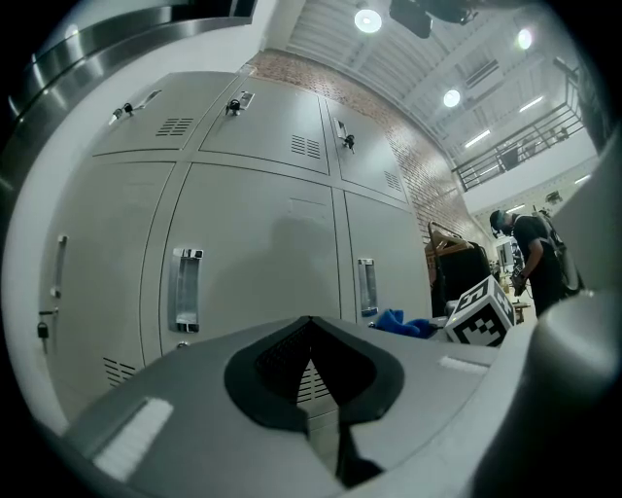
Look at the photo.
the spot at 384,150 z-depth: 45.1 centimeters
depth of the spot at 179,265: 15.5 centimeters
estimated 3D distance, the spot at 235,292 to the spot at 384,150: 62.2 centimeters
